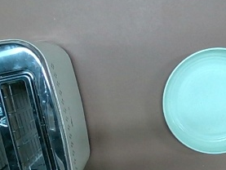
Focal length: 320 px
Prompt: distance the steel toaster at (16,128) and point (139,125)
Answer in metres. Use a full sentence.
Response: Point (139,125) lies at a distance from the steel toaster at (16,128) of about 0.248 metres.

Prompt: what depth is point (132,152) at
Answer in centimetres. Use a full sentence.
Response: Relative to the camera, point (132,152) sits at a depth of 61.8 centimetres.

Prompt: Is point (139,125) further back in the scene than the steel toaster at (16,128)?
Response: Yes

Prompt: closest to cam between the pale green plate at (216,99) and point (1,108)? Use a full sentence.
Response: Out of the pale green plate at (216,99) and point (1,108), closest to the camera is point (1,108).

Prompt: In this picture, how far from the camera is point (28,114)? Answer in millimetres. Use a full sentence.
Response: The camera is separated from point (28,114) by 458 millimetres.

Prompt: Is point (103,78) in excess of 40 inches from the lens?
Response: No

